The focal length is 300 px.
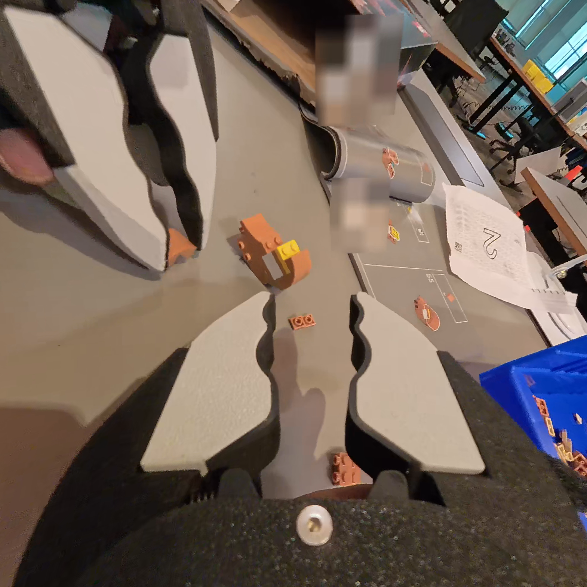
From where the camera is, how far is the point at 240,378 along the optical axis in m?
0.082

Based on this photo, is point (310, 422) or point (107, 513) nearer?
point (107, 513)

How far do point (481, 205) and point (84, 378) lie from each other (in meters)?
0.449

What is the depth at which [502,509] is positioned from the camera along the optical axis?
0.164ft

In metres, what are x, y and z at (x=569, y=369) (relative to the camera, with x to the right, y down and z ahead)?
(0.217, 0.060, 0.216)

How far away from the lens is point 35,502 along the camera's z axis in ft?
0.348

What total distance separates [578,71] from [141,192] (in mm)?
7438

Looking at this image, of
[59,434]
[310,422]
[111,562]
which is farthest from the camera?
[310,422]

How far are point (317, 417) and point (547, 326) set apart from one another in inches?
14.61

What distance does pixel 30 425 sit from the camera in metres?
0.117

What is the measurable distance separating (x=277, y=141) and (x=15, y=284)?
231 millimetres

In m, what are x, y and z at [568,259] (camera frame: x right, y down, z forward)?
(1.347, -0.162, 1.393)

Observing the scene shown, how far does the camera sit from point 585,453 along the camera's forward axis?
26.1cm

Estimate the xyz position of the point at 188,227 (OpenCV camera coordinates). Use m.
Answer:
(-0.056, -0.035, 0.173)

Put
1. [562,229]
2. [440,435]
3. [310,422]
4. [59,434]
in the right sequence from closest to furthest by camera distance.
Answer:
[440,435] → [59,434] → [310,422] → [562,229]

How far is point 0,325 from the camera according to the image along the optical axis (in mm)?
130

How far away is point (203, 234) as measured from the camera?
173 mm

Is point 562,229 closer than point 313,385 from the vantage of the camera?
No

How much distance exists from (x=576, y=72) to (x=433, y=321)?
23.863 ft

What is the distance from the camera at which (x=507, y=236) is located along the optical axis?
394 millimetres

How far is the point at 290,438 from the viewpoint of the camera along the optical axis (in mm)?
155

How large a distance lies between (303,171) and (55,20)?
0.201 meters
